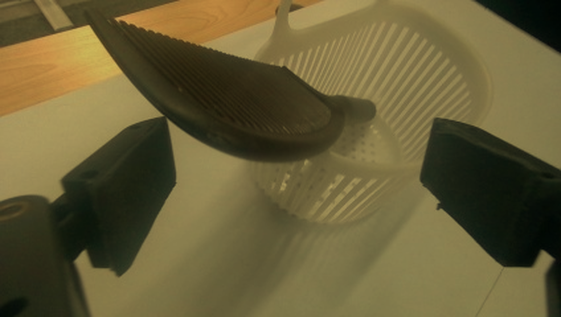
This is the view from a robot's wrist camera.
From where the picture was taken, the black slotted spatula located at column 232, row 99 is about 0.073 m away.
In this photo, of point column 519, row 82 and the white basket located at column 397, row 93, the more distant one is point column 519, row 82.
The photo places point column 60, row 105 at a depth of 0.210 m.
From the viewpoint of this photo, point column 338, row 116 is 0.128 m away.
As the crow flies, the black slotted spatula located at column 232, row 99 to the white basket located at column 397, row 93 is 0.181 m.
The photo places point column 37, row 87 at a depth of 0.236 m.
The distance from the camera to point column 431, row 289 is 0.185 m.
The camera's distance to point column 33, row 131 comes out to 0.195 m.
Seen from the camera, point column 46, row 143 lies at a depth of 0.192 m.
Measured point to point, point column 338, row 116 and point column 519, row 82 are 0.323 m apart.
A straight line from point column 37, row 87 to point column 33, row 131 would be 0.066 m long.
